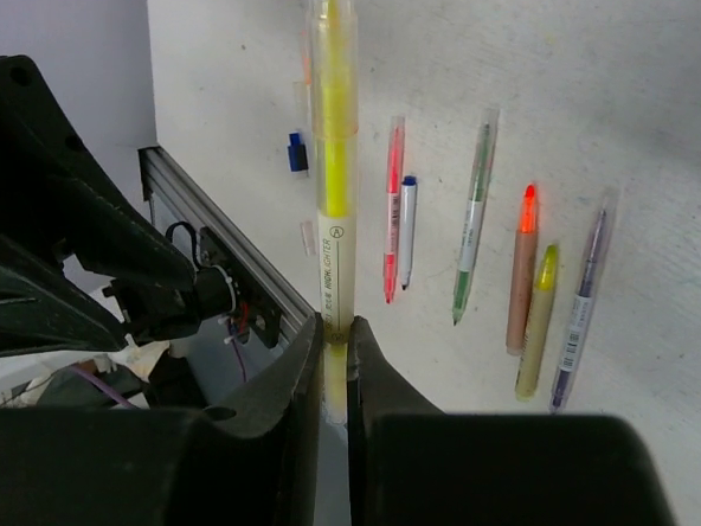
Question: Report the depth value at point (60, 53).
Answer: around 24.5 inches

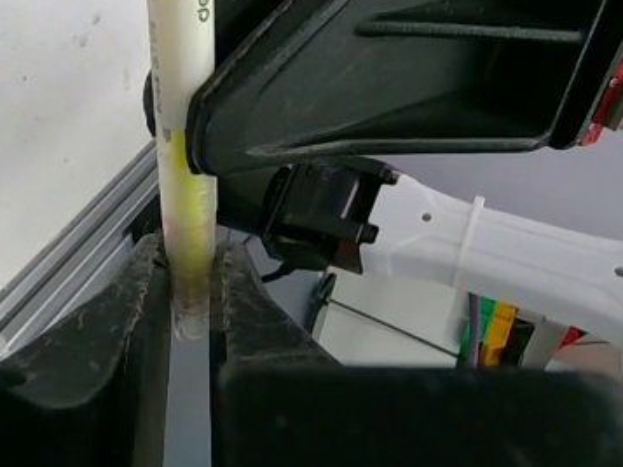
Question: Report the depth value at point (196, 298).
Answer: around 5.3 inches

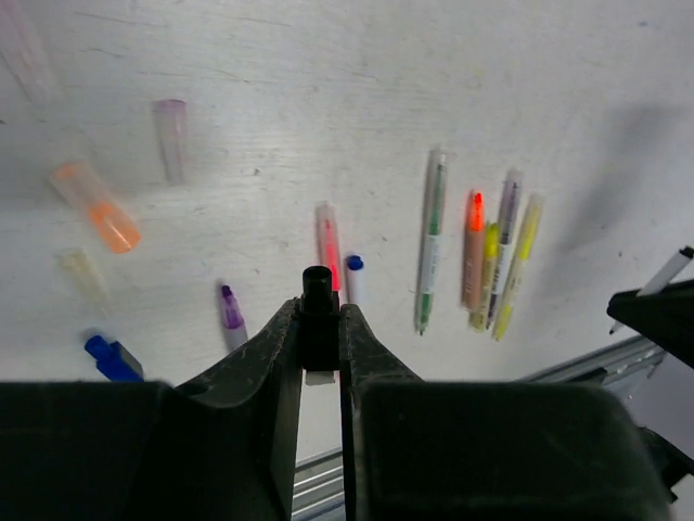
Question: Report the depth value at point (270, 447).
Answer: around 3.0 inches

